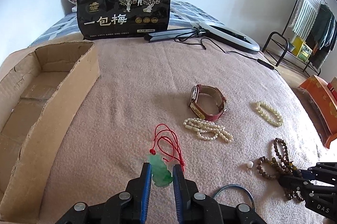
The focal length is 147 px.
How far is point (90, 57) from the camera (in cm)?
16.8
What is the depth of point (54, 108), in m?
0.120
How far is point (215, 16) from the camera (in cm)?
118.5
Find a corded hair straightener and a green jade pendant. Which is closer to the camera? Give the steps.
Corded hair straightener: at (172, 34), depth ≈ 31.9 cm
Green jade pendant: at (160, 172), depth ≈ 11.3 cm
Compare the depths: 11.3 < 31.9
Answer: green jade pendant
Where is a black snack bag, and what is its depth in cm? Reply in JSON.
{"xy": [123, 12], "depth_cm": 26.2}
